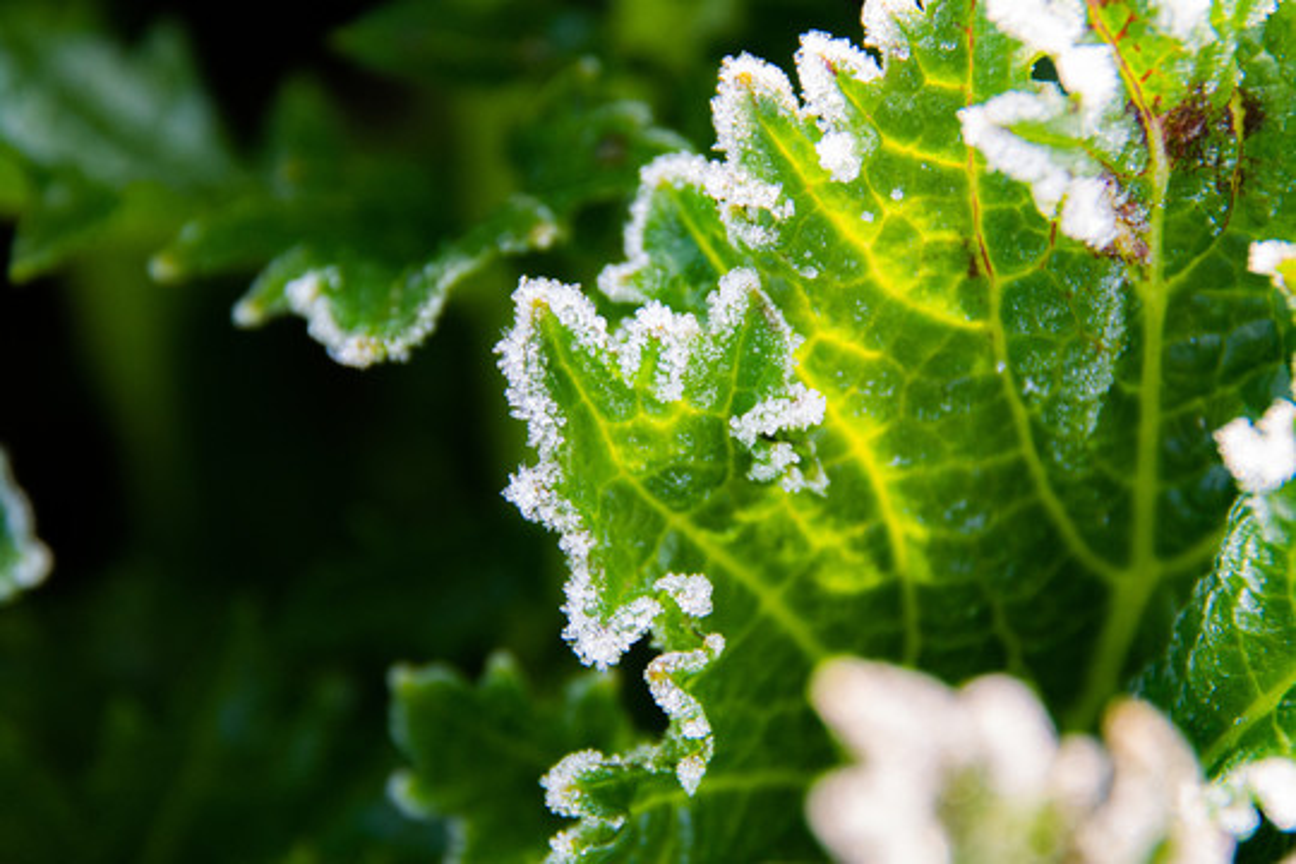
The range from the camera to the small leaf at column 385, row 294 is 21.0 cm.
